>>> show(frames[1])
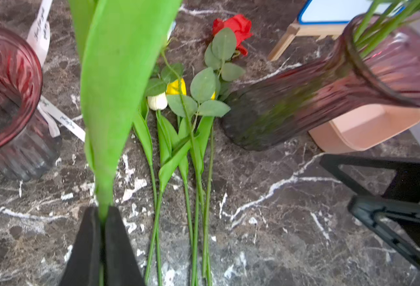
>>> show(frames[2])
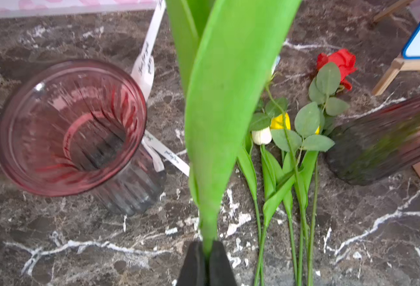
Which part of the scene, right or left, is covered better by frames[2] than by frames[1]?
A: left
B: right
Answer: A
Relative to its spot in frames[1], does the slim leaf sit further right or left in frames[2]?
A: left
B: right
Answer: B
